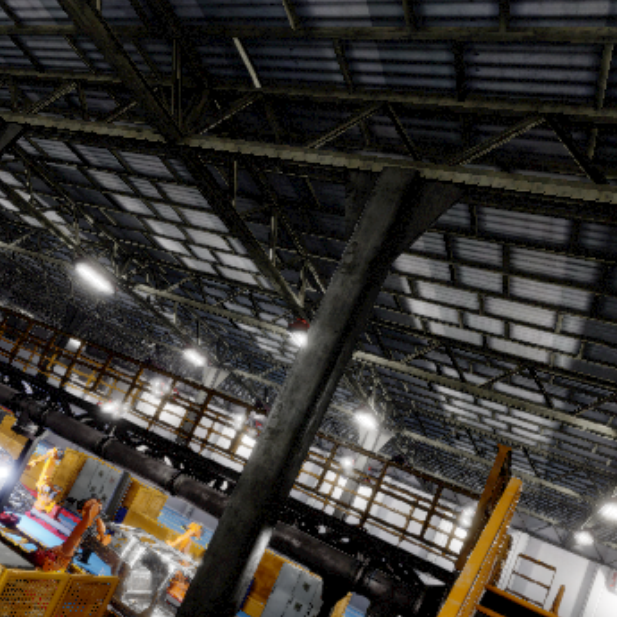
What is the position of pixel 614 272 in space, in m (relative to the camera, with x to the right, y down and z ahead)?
(4.50, -0.45, 9.13)

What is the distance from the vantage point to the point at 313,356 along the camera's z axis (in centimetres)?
608

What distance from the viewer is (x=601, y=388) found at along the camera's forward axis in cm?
1264

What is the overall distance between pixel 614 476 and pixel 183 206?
1545cm

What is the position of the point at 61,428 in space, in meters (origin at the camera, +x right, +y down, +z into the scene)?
(-5.49, 2.69, 11.99)

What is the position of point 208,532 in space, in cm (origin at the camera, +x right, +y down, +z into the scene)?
(-667, 1488, 3582)

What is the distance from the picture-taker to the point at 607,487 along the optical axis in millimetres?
19317

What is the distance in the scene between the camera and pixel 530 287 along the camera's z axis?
10.5 m

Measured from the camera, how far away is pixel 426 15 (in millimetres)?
6471

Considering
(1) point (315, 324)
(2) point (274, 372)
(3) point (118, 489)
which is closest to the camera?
(1) point (315, 324)

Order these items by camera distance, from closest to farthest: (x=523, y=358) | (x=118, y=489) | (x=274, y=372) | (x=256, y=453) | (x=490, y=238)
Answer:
(x=256, y=453)
(x=490, y=238)
(x=523, y=358)
(x=118, y=489)
(x=274, y=372)

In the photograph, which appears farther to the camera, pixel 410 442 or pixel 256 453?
pixel 410 442

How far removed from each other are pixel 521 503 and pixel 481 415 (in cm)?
1509

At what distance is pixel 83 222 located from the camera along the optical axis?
17914mm

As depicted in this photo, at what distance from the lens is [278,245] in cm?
1320

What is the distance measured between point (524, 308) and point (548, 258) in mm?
1946

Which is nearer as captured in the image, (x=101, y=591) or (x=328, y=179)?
(x=101, y=591)

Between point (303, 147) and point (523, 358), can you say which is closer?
point (303, 147)

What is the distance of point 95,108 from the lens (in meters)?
11.0

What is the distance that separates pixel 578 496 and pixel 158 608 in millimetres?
13390

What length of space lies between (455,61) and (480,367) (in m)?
9.64

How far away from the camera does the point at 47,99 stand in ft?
33.4

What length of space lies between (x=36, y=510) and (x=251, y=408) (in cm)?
1050
